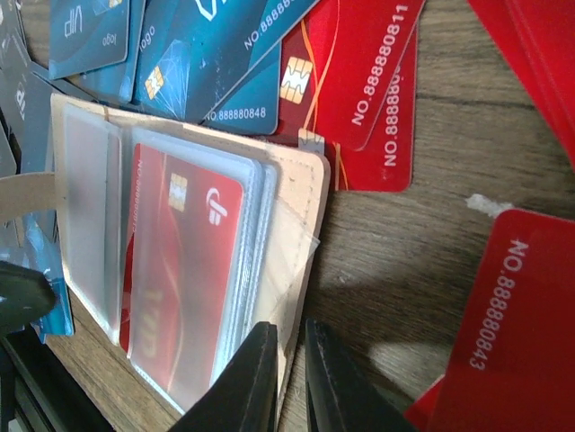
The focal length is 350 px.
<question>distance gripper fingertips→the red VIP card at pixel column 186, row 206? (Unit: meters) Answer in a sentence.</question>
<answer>The gap from the gripper tips to the red VIP card at pixel column 186, row 206 is around 0.051 metres.</answer>
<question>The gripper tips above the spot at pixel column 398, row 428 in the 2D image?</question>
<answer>Yes.</answer>
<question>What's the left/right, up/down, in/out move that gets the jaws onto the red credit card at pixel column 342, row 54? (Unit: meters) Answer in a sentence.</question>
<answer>Expressed in the hand's own frame, the displacement to the red credit card at pixel column 342, row 54 is 0.012 metres right, 0.071 metres up and 0.022 metres forward.</answer>
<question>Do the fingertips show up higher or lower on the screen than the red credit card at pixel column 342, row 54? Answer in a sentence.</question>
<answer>In the camera image, the fingertips appear lower than the red credit card at pixel column 342, row 54.</answer>
